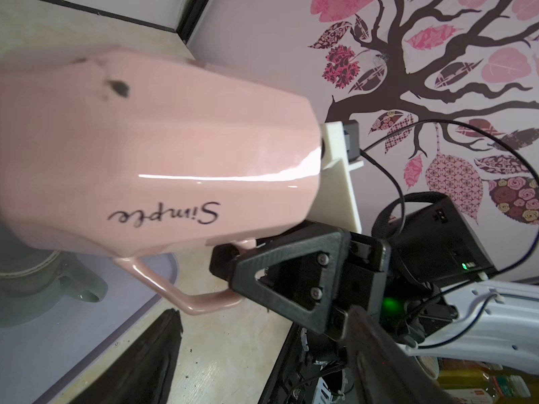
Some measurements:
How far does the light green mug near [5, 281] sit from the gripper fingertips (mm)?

180 mm.

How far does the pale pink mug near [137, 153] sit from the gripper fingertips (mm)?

77 mm.

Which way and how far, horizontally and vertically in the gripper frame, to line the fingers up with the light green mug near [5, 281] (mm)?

171 mm to the left and 30 mm down.

